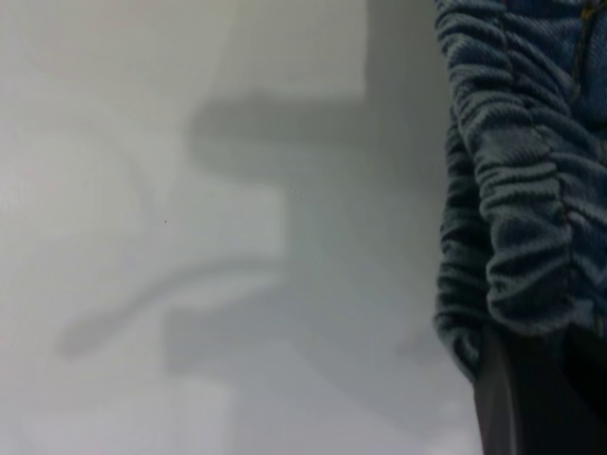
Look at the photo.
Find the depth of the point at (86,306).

about 193 millimetres

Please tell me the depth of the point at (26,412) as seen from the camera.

about 192 millimetres

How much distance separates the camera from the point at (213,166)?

about 195 millimetres

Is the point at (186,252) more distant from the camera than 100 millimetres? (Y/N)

Y

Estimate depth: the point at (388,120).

about 196 millimetres

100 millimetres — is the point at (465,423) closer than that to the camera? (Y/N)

N

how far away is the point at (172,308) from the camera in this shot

about 194 millimetres

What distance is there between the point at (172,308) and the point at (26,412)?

about 58 millimetres

